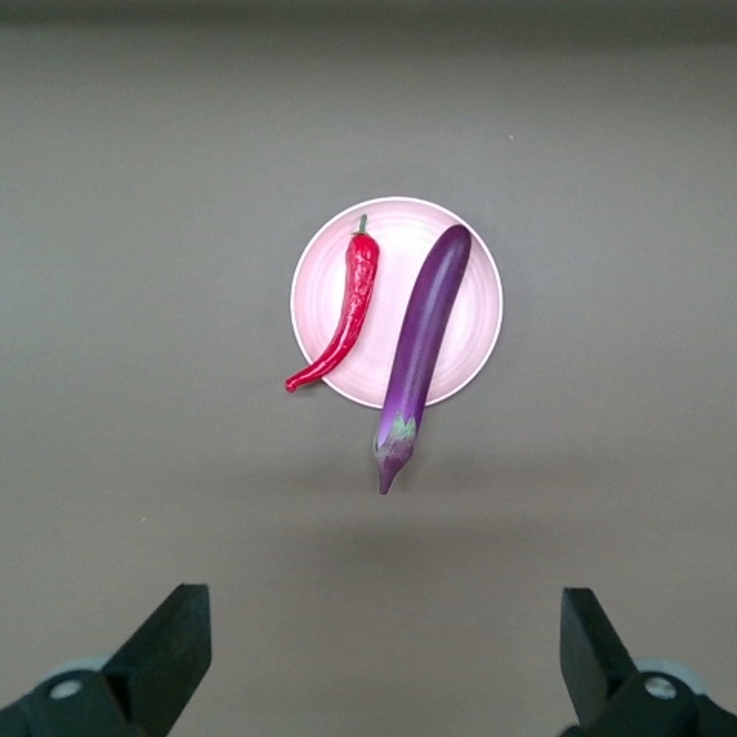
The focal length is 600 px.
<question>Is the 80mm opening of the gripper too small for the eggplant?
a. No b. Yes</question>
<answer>a. No</answer>
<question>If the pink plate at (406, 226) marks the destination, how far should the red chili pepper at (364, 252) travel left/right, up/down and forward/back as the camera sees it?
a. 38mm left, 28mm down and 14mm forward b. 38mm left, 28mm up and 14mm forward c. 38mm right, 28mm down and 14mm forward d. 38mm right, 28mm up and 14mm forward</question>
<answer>d. 38mm right, 28mm up and 14mm forward</answer>
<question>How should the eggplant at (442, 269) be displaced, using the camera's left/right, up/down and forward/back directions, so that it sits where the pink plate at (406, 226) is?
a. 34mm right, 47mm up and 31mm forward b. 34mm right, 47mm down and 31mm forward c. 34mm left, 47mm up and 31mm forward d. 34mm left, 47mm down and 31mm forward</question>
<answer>c. 34mm left, 47mm up and 31mm forward</answer>
